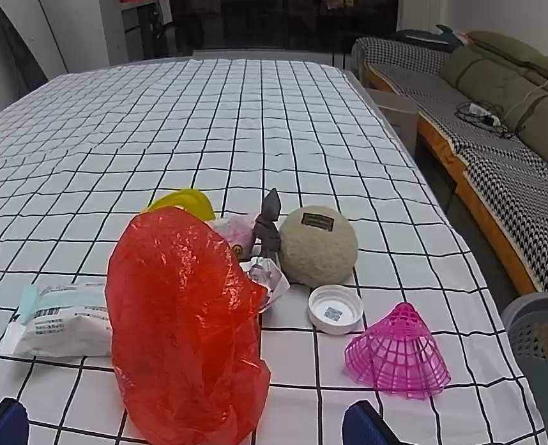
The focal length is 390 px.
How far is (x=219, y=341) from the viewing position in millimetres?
152

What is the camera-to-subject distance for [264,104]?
2.236 feet

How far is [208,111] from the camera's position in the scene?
64.5 cm

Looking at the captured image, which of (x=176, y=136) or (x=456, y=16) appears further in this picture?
(x=456, y=16)

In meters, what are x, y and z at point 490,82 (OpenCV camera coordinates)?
(1.368, -0.903, 2.049)

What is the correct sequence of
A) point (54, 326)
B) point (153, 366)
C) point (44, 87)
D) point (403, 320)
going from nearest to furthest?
point (153, 366)
point (54, 326)
point (403, 320)
point (44, 87)

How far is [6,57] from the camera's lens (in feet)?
5.781

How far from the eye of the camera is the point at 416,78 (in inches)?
94.93

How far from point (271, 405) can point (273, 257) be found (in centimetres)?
11.7

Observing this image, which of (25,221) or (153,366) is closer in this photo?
(153,366)

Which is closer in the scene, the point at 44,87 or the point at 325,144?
the point at 325,144

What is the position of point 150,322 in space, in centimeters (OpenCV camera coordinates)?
(-5.6, 4.5, 16.7)

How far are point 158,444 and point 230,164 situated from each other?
1.158 feet

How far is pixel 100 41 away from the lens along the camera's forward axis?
2076mm

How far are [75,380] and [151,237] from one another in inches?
4.86

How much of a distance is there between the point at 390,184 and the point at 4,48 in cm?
232.0

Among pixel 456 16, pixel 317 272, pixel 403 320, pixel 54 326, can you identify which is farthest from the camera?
pixel 456 16

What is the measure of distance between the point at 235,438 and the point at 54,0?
8.437 feet

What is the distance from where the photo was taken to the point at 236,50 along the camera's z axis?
3.594 meters

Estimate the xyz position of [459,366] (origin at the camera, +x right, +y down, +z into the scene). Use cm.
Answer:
(13.9, 9.5, 24.8)

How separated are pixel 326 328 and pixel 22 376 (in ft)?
0.713

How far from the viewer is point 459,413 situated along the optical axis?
21.6 cm

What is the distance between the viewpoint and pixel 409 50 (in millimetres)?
2623
